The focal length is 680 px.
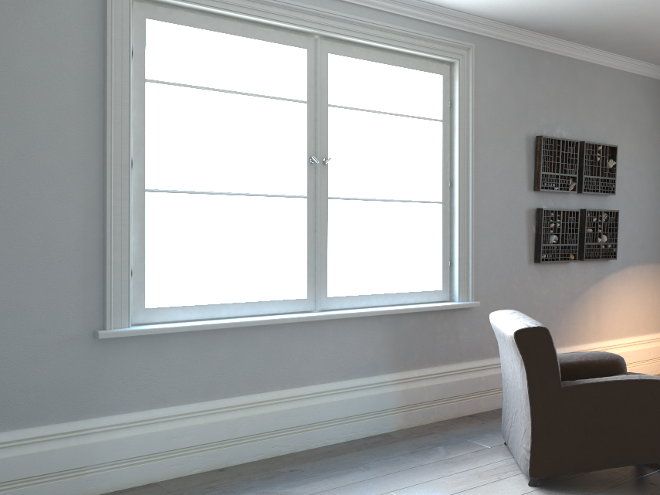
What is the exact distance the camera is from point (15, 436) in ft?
9.95

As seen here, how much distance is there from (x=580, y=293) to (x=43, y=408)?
13.6ft

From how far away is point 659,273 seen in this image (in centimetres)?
631

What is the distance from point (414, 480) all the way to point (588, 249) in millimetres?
2884

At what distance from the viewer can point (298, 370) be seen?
13.0ft

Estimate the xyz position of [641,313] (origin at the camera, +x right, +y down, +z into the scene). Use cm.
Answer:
(274, 58, 613)

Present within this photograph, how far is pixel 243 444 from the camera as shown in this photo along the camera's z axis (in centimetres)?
371

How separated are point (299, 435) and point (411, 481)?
2.45 ft

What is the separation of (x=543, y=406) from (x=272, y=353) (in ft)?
4.76

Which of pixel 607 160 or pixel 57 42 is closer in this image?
pixel 57 42

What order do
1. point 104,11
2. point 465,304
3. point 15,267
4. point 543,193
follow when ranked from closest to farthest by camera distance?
point 15,267 < point 104,11 < point 465,304 < point 543,193

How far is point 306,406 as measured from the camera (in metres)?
3.95

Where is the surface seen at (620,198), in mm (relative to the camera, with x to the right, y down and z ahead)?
(2475, -416, 5916)

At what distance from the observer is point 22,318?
3057 millimetres

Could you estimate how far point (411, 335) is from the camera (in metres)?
4.48

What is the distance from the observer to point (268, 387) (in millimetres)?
3840

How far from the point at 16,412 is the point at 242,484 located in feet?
3.67

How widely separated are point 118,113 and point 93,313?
3.19ft

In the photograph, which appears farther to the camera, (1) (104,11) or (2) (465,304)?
(2) (465,304)

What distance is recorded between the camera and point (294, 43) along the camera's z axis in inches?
156

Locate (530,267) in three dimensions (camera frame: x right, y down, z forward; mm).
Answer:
(1510, 150, 5209)

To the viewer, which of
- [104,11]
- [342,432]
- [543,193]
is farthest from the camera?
[543,193]

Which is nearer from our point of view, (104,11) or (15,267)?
(15,267)
